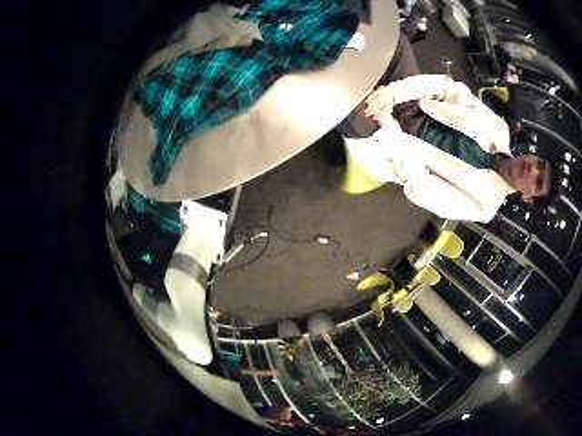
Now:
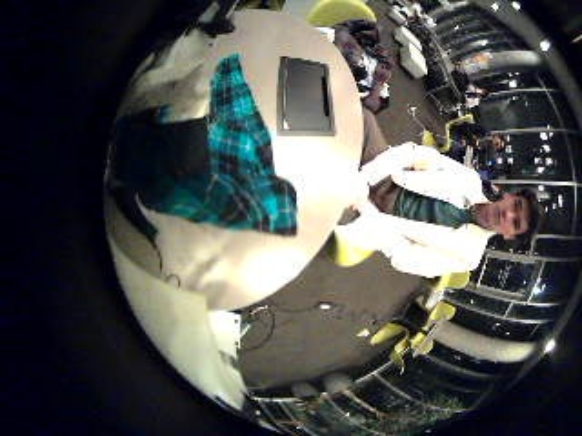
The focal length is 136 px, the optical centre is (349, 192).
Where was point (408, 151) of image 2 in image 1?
[440, 82]
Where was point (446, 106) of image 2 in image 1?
[483, 75]
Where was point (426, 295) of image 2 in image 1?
[417, 255]
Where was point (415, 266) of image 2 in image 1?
[429, 197]
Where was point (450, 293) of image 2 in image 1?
[439, 260]
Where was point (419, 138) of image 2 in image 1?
hidden
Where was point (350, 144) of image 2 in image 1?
[385, 36]
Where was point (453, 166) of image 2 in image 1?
[484, 108]
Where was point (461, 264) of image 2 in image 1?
[476, 209]
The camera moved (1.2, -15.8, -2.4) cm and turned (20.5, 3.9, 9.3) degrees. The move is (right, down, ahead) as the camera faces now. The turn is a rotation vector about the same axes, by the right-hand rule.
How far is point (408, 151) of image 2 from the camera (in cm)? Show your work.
In image 1: (440, 82)
Lens distortion: too large to triangulate
Depth ≈ 57.2 cm
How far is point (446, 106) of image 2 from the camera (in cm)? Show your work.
In image 1: (483, 75)
Lens distortion: too large to triangulate
Depth ≈ 230.8 cm
